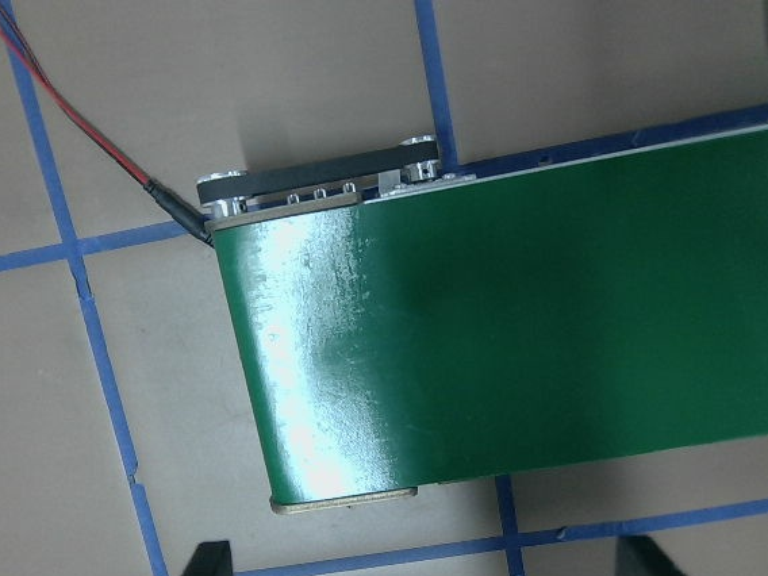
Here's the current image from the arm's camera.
Prompt: How far must the end effector travel sideways and vertically to aim directly at the black connector at [166, 199] (centimeters)? Round it. Just the number. Count left and up as positive.
Response: 14, 11

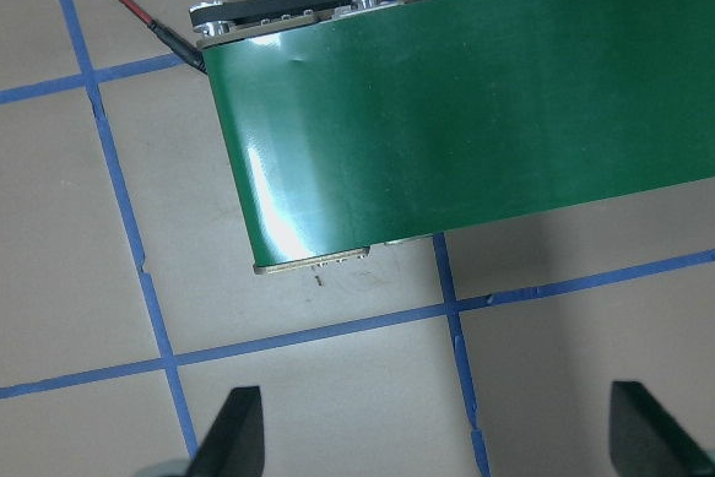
Prompt: How far must the end effector travel sideways and vertically to aim directly at the black connector at [183, 49] (centimeters)? Round it. Just the number. Use signs: + is left and up.
Response: 17, 13

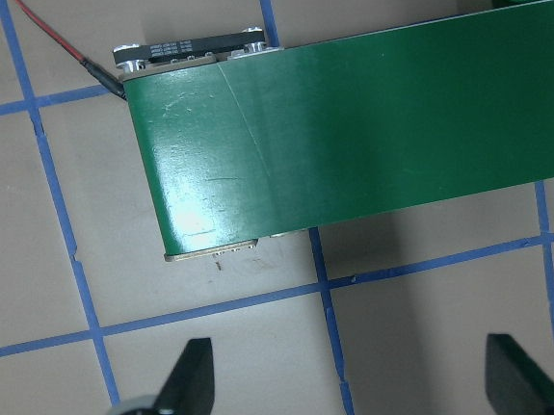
Prompt: How far must the end effector travel sideways and vertically to aim directly at the black connector at [103, 77] (centimeters)? Round it. Just the number. Positive means left and up.
Response: 21, 13

